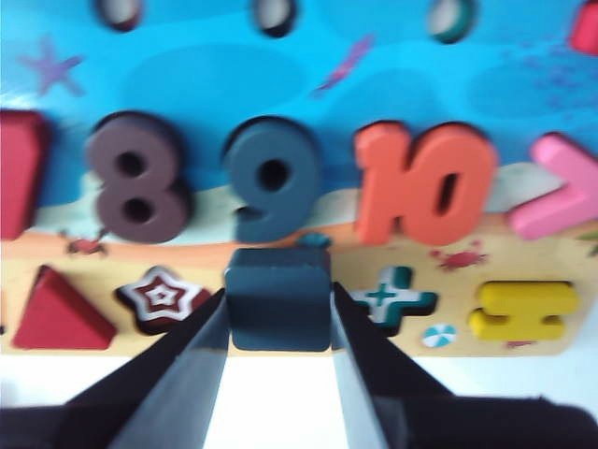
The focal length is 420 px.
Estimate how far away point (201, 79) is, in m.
0.113
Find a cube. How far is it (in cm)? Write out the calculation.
Pixel: (278, 297)
Edge pixels: (277, 248), (277, 350)
Size in the image = 350 - 248 = 102 px
Actual size: about 3.3 cm
Distance = focal length * actual size / size in the image = 420 * 3.3 / 102 = 13.6 cm
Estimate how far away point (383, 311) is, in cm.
16.6
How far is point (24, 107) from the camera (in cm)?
11.5
